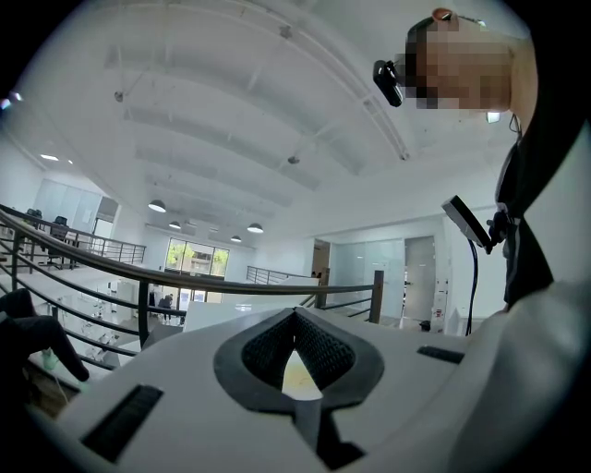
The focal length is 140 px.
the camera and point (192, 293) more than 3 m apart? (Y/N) Y
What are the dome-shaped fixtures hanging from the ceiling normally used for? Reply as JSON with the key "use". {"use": "lighting the room"}
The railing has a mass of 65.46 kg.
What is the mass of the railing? 65.46 kg
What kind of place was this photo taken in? An upper level of an open, office-like building
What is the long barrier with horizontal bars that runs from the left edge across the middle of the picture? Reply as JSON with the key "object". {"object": "railing"}
